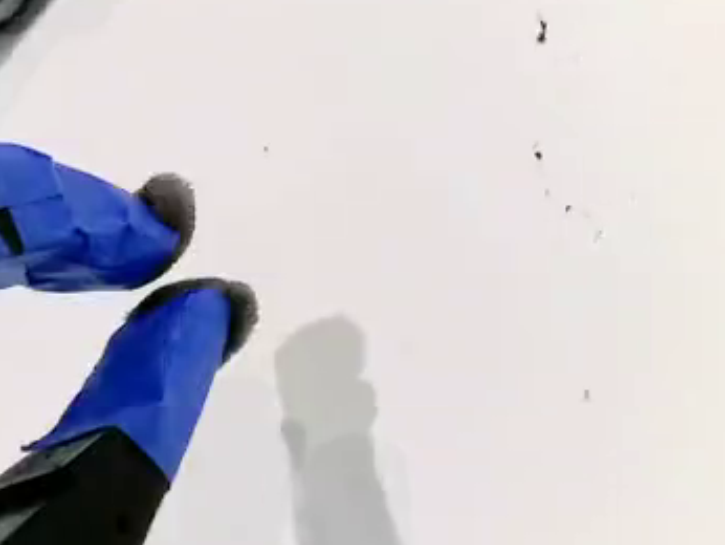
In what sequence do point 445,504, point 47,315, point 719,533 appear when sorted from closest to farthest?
point 719,533
point 445,504
point 47,315

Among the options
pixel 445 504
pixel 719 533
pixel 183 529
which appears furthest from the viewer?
pixel 183 529

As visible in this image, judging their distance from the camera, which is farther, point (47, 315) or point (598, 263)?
point (47, 315)

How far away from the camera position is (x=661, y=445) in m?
0.117

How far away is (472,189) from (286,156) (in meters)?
0.044

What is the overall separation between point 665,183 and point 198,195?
0.315ft

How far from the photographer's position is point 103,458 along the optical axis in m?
0.096

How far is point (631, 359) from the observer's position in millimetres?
122

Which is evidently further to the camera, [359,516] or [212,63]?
[212,63]

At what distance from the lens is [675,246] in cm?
12.2

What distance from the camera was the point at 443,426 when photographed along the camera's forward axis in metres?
0.138

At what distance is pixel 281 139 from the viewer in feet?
0.578

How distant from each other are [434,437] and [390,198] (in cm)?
4.0

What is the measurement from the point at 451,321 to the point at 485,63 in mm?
41

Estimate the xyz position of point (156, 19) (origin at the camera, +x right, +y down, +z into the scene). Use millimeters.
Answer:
(-48, -59, 216)

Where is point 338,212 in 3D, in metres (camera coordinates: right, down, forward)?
(-0.004, -0.010, 0.162)

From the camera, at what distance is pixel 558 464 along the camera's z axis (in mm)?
125

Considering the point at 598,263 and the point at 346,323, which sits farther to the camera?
the point at 346,323

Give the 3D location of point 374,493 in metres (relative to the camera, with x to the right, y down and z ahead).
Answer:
(0.002, 0.033, 0.143)

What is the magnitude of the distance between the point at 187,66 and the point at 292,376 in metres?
0.080

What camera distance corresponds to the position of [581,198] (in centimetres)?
13.2

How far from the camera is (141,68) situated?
214mm

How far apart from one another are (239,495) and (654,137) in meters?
0.088
